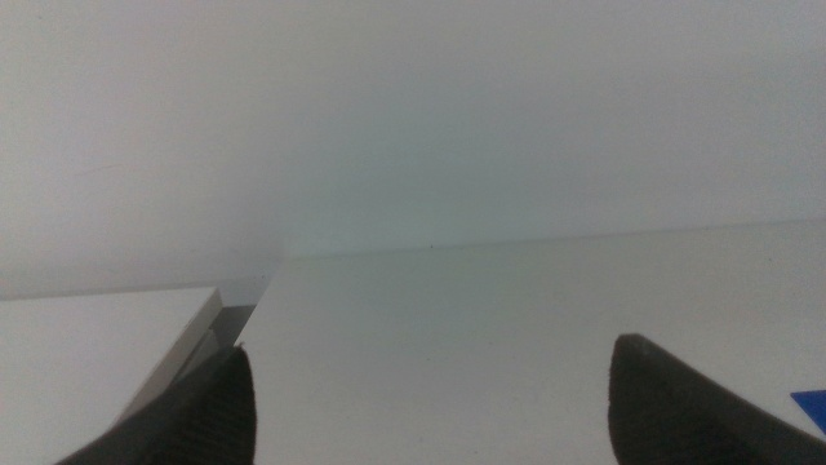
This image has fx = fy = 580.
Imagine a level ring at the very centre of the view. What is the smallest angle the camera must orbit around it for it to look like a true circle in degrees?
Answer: 68°
